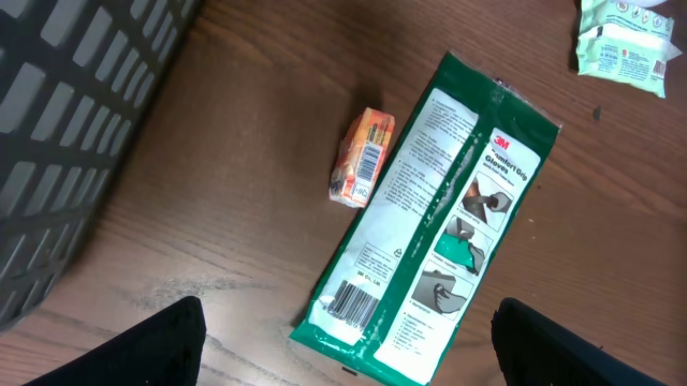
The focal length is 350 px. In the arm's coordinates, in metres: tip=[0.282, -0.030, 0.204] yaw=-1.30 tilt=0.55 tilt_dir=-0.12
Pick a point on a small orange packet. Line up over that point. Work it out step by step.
Small orange packet: at (363, 148)
Where the gripper would land: (287, 241)
Offset right in the image ~ 0.052 m
Offset up in the image ~ 0.076 m
Image right, in the arm's axes = (cos(yaw), sin(yaw)) = (cos(-1.30), sin(-1.30)) = (0.267, -0.964)
Image up, in the arm's axes = (-sin(yaw), cos(yaw)) = (0.964, 0.267)
Move = offset right * image right + offset up * image up = 0.052 * (0.267, -0.964) + 0.076 * (0.964, 0.267) = (0.087, -0.030) m
New position = tip + move = (0.282, -0.030) + (0.087, -0.030) = (0.369, -0.060) m
Length of the move = sqrt(0.087**2 + (-0.030)**2) = 0.092 m
Lined up before the move (within 0.02 m)? 0.092 >= 0.02, so no
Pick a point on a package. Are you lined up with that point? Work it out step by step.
Package: at (399, 283)
Where the gripper would land: (287, 241)
Offset right in the image ~ 0.098 m
Offset up in the image ~ -0.036 m
Image right, in the arm's axes = (cos(yaw), sin(yaw)) = (cos(-1.30), sin(-1.30)) = (0.267, -0.964)
Image up, in the arm's axes = (-sin(yaw), cos(yaw)) = (0.964, 0.267)
Move = offset right * image right + offset up * image up = 0.098 * (0.267, -0.964) + (-0.036) * (0.964, 0.267) = (-0.009, -0.104) m
New position = tip + move = (0.282, -0.030) + (-0.009, -0.104) = (0.273, -0.134) m
Length of the move = sqrt((-0.009)**2 + (-0.104)**2) = 0.104 m
Lined up (within 0.02 m)? 0.104 >= 0.02, so no
